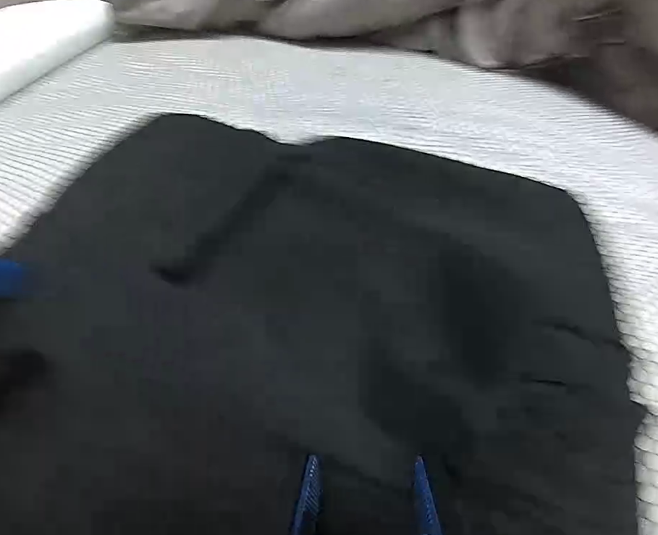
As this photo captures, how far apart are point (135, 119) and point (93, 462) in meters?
0.349

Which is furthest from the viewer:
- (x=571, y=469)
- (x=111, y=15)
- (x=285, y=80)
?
(x=111, y=15)

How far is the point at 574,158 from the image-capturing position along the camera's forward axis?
0.349 m

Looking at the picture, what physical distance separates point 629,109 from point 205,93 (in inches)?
21.80

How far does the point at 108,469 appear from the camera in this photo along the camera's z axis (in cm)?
13.1

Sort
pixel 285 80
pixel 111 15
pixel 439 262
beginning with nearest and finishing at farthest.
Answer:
pixel 439 262 < pixel 285 80 < pixel 111 15

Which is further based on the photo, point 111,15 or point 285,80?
point 111,15

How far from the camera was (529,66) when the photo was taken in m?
0.533

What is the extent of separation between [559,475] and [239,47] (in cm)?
61.7

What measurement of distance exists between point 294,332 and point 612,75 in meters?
0.601

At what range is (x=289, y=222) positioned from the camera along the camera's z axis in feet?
0.704

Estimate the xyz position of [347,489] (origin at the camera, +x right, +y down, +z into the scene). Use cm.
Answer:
(0.5, 6.8, 12.4)

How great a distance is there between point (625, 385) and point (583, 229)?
0.120m

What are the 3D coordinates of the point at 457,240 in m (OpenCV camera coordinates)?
(0.063, -0.015, 0.214)

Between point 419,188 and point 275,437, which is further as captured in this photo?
point 419,188

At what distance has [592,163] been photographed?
1.137 ft

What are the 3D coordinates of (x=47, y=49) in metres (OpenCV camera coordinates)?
(-0.485, -0.404, 0.590)

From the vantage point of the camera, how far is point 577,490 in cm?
12.4

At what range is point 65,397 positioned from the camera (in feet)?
0.476

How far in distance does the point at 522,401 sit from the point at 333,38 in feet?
1.932

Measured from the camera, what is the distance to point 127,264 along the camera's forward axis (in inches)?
7.52

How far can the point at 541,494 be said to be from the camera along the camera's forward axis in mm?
123

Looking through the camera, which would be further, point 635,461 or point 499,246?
point 499,246
